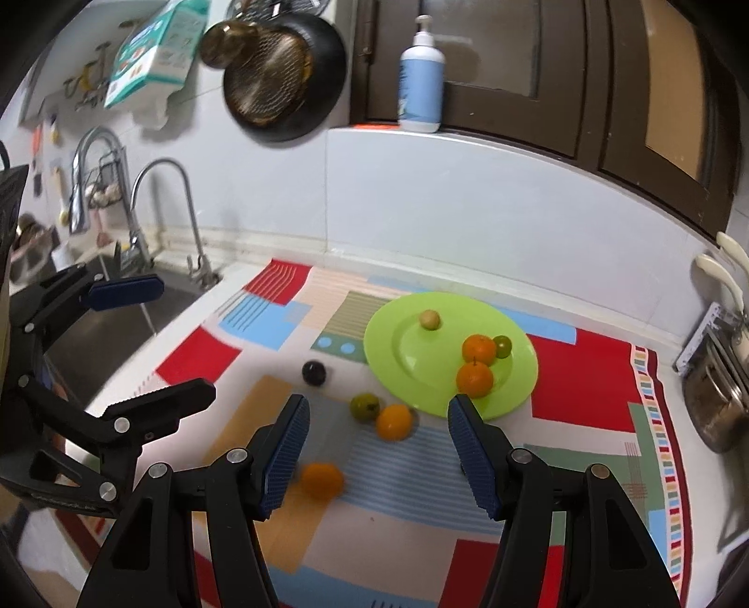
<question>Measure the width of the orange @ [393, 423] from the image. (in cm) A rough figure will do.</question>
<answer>Approximately 3 centimeters.</answer>
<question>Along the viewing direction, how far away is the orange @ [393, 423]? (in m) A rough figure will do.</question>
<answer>Around 0.25 meters.</answer>
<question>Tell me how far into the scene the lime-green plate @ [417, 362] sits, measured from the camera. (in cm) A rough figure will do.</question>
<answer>Roughly 34 centimeters from the viewpoint.</answer>
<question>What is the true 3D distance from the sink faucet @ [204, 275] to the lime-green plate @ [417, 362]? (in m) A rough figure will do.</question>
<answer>Best guess: 0.41 meters.</answer>
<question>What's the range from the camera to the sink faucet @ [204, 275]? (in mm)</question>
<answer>The depth is 459 millimeters.</answer>
